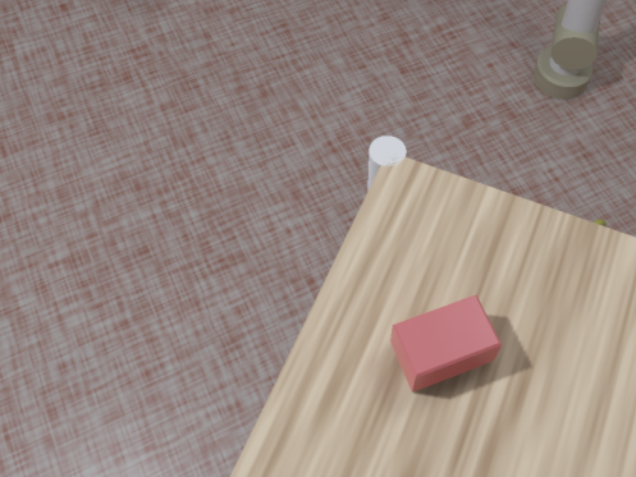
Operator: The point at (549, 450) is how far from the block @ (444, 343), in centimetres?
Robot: 4.7 centimetres
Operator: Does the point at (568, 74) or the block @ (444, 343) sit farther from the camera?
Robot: the point at (568, 74)
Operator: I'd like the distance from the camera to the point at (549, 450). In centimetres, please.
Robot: 23.1 centimetres
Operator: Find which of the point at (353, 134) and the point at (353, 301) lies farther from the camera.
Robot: the point at (353, 134)
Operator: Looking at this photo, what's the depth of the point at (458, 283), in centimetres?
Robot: 25.9 centimetres
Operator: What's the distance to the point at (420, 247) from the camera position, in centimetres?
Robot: 26.7 centimetres
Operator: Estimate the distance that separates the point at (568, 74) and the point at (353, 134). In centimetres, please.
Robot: 31.5 centimetres
